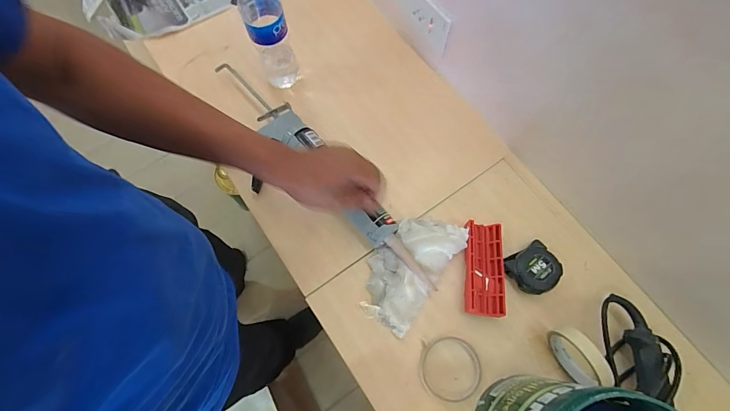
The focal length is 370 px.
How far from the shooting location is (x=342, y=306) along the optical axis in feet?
1.786

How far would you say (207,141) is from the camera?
1.335ft

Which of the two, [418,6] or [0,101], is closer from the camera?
[0,101]

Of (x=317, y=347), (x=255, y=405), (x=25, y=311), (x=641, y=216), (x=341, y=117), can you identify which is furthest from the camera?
(x=317, y=347)

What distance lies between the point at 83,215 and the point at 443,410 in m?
0.474

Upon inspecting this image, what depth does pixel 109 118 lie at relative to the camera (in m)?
0.382

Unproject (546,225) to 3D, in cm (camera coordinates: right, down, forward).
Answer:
(29.0, 3.2, 58.7)

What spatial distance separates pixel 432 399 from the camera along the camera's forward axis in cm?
50.4

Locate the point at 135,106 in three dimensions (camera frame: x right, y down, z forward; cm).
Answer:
(-23.7, -10.3, 38.0)

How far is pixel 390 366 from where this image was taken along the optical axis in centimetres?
52.1

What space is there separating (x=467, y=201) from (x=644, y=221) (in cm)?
25.6

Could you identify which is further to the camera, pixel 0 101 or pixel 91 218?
pixel 91 218

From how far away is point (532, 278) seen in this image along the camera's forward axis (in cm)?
52.4

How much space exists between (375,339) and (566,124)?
1.364 feet

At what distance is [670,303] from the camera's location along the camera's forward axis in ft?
1.751

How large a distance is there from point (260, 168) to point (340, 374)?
103.5cm

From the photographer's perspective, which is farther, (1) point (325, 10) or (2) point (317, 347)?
(2) point (317, 347)

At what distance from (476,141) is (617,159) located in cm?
20.5

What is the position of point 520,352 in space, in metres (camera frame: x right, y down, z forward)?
(0.223, 0.211, 0.526)

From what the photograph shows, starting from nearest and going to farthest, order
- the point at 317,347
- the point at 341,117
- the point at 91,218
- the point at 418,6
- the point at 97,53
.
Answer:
the point at 91,218 < the point at 97,53 < the point at 418,6 < the point at 341,117 < the point at 317,347

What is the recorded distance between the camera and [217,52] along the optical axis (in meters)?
0.693

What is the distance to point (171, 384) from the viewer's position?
12.66 inches

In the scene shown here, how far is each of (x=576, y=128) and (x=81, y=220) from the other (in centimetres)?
57.8
